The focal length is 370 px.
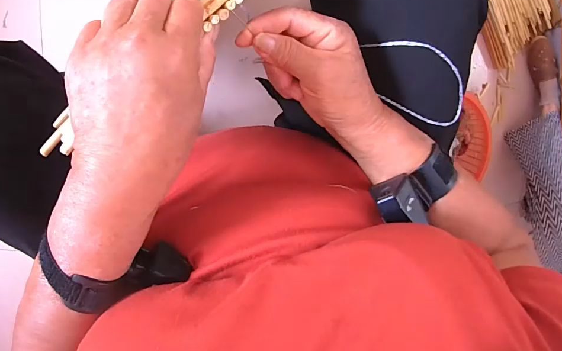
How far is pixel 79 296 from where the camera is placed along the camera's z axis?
7.85 inches

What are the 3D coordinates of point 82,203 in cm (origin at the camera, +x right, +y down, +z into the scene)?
(-11.0, 1.8, 18.1)

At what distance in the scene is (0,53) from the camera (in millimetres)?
259

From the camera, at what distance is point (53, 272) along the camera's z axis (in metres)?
0.20

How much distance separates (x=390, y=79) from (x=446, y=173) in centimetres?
9.3

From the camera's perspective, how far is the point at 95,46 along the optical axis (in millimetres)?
163

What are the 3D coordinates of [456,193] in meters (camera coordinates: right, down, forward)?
(0.153, 0.019, 0.291)

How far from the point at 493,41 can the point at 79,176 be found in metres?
0.86

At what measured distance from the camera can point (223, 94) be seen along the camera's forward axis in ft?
2.18

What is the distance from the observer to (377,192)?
271mm

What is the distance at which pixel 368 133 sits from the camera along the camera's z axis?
0.28 meters

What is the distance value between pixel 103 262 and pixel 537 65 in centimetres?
98.7

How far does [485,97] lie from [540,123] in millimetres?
181

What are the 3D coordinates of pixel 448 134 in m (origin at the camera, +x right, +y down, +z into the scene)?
(0.175, -0.038, 0.350)

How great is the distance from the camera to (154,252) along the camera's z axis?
24.8 centimetres

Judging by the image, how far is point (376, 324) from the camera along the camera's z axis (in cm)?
18.1

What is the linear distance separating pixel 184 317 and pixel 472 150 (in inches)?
30.19

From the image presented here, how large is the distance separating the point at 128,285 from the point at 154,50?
0.16 meters
